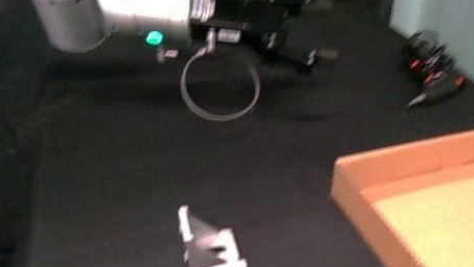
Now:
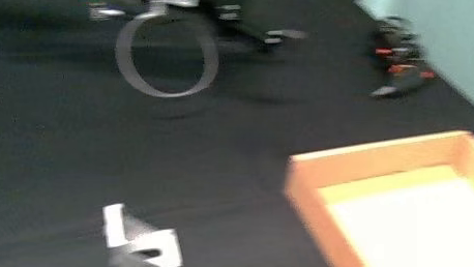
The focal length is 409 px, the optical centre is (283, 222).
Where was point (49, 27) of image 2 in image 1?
[119, 73]
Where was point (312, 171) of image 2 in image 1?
[356, 171]
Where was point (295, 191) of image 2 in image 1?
[341, 192]
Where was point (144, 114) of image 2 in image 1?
[202, 137]
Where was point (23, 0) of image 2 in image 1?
[97, 54]
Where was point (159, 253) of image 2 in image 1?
[224, 248]
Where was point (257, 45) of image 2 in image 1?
[296, 68]
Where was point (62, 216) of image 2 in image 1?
[141, 224]
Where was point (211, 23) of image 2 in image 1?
[255, 54]
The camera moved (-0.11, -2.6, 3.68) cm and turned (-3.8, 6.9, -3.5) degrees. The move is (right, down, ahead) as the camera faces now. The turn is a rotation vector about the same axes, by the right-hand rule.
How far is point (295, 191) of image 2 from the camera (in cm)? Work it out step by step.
In image 1: (341, 192)
Lens distortion: small
Corrected for the turn = (341, 192) rotated by (3.8, -6.9, 3.5) degrees = (294, 167)
Shift in y = 167 - 191 = -24 px
Pixels from centre = 167 - 222 = -55 px
Depth = (focal length * move down - pixels from centre * move ahead) / shift = (409 * (-2.6) - (-55) * 3.68) / (-24) = (-1063.4 - (-202.4)) / (-24) = -861 / (-24) = 35.9 cm
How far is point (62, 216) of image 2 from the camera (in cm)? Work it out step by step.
In image 1: (141, 224)
Lens distortion: small
Corrected for the turn = (141, 224) rotated by (3.8, -6.9, 3.5) degrees = (84, 186)
Shift in y = 186 - 216 = -30 px
Pixels from centre = 186 - 222 = -36 px
Depth = (focal length * move down - pixels from centre * move ahead) / shift = (409 * (-2.6) - (-36) * 3.68) / (-30) = (-1063.4 - (-132.48)) / (-30) = -930.92 / (-30) = 31.0 cm
